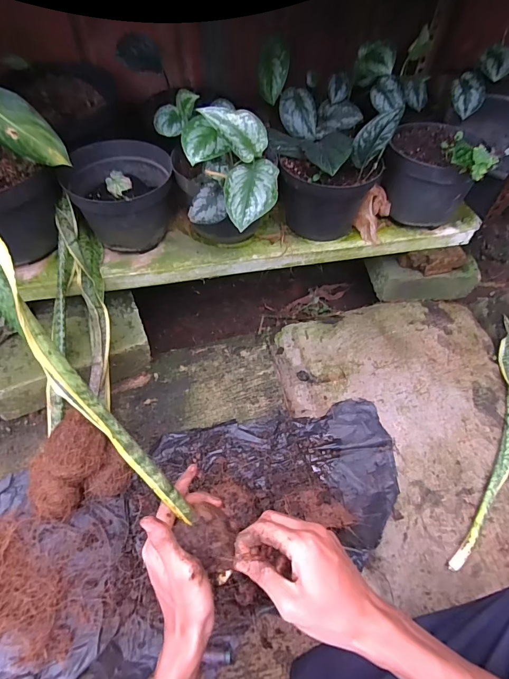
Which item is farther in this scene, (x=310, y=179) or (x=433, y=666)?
(x=310, y=179)

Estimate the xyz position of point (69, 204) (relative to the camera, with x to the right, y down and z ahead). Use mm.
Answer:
(-297, -217, 605)

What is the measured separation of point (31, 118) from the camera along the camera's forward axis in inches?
18.51

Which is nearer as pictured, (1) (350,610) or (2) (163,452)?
(1) (350,610)

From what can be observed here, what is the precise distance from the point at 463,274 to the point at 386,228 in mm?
213

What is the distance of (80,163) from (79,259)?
6.98 inches

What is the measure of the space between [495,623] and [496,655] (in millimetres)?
26

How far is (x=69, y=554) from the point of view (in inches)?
20.73

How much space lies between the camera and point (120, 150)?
25.63 inches

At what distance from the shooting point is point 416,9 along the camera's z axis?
2.627ft

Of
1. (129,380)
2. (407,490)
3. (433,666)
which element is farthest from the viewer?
(129,380)

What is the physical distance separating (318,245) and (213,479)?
0.448 m

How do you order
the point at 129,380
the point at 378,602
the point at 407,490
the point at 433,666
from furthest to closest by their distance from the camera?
the point at 129,380
the point at 407,490
the point at 378,602
the point at 433,666

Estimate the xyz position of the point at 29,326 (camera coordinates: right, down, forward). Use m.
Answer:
(-0.193, -0.011, 0.323)

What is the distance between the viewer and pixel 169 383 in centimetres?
69.7

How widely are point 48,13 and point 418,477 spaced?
1084 mm

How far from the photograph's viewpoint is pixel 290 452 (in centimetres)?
61.8

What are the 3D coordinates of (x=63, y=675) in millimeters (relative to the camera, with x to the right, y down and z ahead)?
(-233, 409, 460)

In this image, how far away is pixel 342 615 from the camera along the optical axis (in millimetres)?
292

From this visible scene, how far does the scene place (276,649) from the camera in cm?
48.6

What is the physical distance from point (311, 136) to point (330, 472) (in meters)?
0.581

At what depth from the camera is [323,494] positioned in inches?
22.26

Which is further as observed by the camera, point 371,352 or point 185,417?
point 371,352
